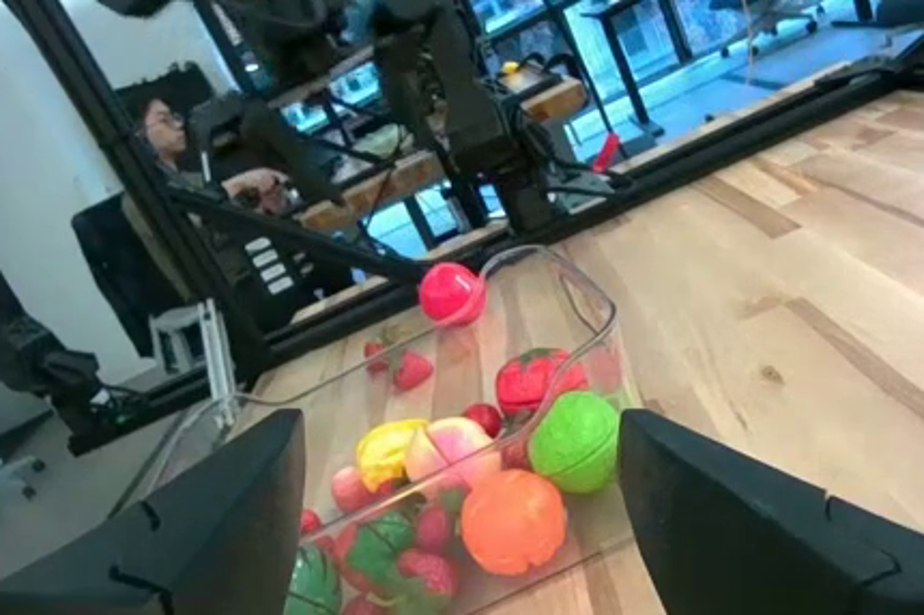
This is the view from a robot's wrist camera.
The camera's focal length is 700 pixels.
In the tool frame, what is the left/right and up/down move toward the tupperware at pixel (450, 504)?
right by 0.6 centimeters and down by 12.7 centimeters

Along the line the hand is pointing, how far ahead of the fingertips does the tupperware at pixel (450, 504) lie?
roughly 16.3 centimeters

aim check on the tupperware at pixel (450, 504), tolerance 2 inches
no

